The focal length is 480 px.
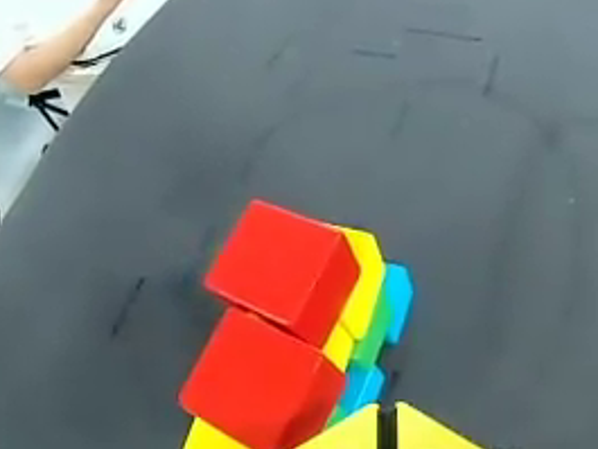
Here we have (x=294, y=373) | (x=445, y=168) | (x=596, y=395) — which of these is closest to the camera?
(x=294, y=373)

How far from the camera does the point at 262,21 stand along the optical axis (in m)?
0.39

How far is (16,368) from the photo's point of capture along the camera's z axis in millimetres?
285

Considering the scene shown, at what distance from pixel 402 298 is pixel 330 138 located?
0.12 m

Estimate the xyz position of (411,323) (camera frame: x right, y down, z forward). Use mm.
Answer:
(55, 50, 228)

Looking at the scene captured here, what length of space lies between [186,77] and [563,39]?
0.30 metres

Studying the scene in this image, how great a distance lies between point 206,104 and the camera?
35.0cm

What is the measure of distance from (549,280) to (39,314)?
1.074 feet

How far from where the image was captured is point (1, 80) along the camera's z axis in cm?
98.2

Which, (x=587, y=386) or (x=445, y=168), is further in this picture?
(x=445, y=168)

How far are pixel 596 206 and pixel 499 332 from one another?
0.09 metres

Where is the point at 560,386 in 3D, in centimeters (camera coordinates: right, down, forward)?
(12.1, 7.8, 19.0)

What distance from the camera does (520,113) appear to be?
269 mm

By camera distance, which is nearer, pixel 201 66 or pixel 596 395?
pixel 596 395

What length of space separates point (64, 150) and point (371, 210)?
10.98 inches

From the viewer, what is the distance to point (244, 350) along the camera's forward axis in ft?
0.40

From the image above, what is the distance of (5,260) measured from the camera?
33.8 centimetres

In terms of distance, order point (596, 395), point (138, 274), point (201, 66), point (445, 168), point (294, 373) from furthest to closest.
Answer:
point (201, 66) → point (138, 274) → point (445, 168) → point (596, 395) → point (294, 373)

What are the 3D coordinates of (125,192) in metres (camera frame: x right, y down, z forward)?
(-0.127, -0.023, 0.329)

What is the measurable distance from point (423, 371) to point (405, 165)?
121 millimetres

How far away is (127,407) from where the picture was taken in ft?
0.82

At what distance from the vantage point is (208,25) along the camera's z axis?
1.335ft

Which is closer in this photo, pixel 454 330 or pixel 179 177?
pixel 454 330
